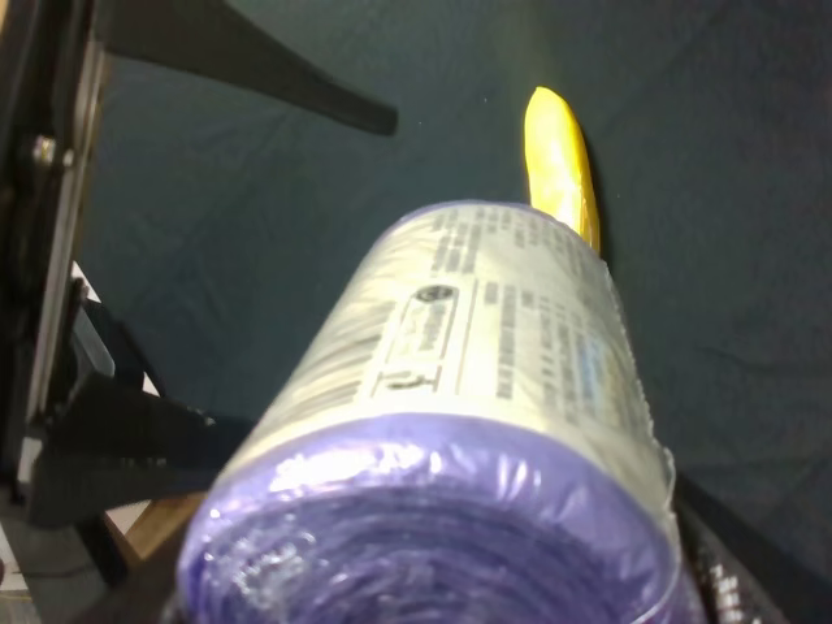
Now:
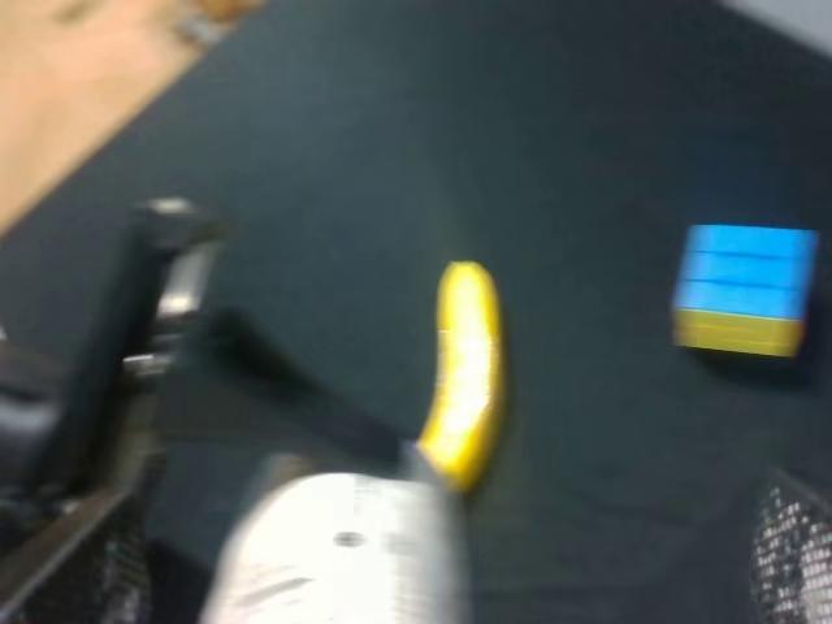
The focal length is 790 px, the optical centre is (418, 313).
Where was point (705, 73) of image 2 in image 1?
out of view
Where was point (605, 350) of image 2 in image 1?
[792, 168]
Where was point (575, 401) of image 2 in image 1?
[751, 238]
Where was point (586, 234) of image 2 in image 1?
[761, 20]
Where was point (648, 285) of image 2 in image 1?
out of view
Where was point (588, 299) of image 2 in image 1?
[766, 105]
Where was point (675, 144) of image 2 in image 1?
out of view
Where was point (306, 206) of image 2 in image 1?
[401, 39]
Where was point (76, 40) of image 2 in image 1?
out of view
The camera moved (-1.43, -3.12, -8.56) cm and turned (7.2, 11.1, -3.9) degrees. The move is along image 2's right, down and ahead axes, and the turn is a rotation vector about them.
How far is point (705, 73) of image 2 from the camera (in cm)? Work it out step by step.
Match in image 1: out of view, so can't triangulate
Depth by eye ~ 54.1 cm
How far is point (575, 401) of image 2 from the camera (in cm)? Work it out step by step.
Match in image 1: (751, 238)
Lens distortion: small
With the camera's turn undone = (751, 238) rotated by (-7.2, -11.1, 3.9) degrees = (583, 356)
Shift in y = 356 - 401 = -45 px
Pixels from centre = 356 - 313 = 43 px
Depth = (focal length * move down - pixels from centre * move ahead) / shift = (790 * (-3.12) - 43 * (-8.56)) / (-45) = (-2464.8 - (-368.08)) / (-45) = -2096.72 / (-45) = 46.6 cm
